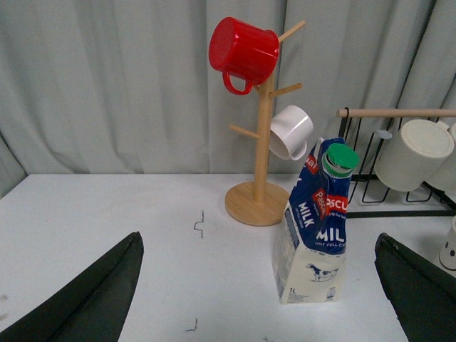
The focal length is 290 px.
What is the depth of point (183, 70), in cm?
49.1
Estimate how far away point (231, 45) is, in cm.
34.3
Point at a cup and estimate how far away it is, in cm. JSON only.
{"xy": [292, 126], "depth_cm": 46.5}
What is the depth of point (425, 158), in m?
0.41
